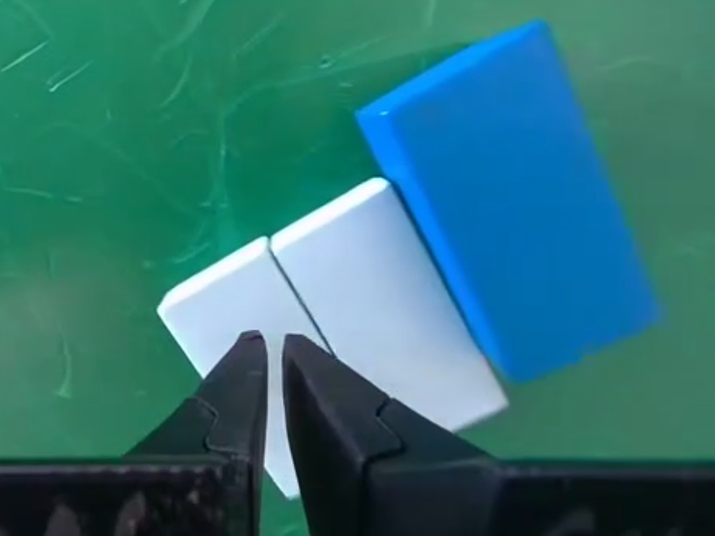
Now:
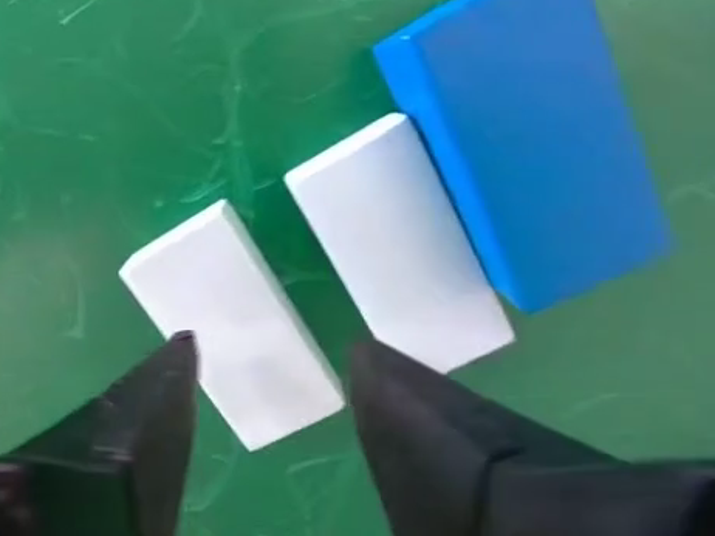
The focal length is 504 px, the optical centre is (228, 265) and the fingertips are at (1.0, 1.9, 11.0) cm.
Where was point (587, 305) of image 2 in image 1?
[583, 373]
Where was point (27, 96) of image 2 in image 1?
[16, 159]
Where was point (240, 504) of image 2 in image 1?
out of view
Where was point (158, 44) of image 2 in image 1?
[145, 109]
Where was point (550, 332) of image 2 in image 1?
[546, 399]
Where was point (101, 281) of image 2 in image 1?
[90, 340]
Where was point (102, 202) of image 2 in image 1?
[92, 261]
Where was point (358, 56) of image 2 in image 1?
[342, 120]
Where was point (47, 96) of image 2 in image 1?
[36, 159]
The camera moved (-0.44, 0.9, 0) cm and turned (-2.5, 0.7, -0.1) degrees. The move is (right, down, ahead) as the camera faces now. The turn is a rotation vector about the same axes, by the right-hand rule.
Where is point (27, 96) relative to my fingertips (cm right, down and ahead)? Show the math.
Same point in image 1: (16, 159)
Lens distortion: small
Corrected for the turn = (16, 159) rotated by (2.5, -0.7, 0.1) degrees = (7, 135)
Shift in y = 135 − 96 = 39 px
Pixels from centre = 135 − 265 = -130 px
Depth = (focal length × move down − pixels from centre × move ahead) / shift = (504 × 0.9 − (-130) × 0) / 39 = (453.6 − 0) / 39 = 453.6 / 39 = 11.6 cm
Right of the camera = (x − centre x) × depth / focal length = (27 − 228) × 11.6 / 504 = -4.6 cm
Down from the camera = (y − centre y) × depth / focal length = (96 − 265) × 11.6 / 504 = -3.9 cm
From the fingertips = (right, down, depth) − fingertips = (-4.6, -3.9, 11.6) − (1.0, 1.9, 11.0) = (-5.6, -5.8, 0.6) cm
Would the fingertips close on that exact spot? no
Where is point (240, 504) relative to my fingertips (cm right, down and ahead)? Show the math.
Same point in image 1: out of view, so can't triangulate
Estimated depth ≈ 16.4 cm
Right of the camera = (x − centre x) × depth / focal length = (240 − 228) × 16.4 / 504 = 0.4 cm
Down from the camera = (y − centre y) × depth / focal length = (504 − 265) × 16.4 / 504 = 7.8 cm
From the fingertips = (right, down, depth) − fingertips = (0.4, 7.8, 16.4) − (1.0, 1.9, 11.0) = (-0.6, 5.9, 5.4) cm
Would the fingertips close on that exact spot? no
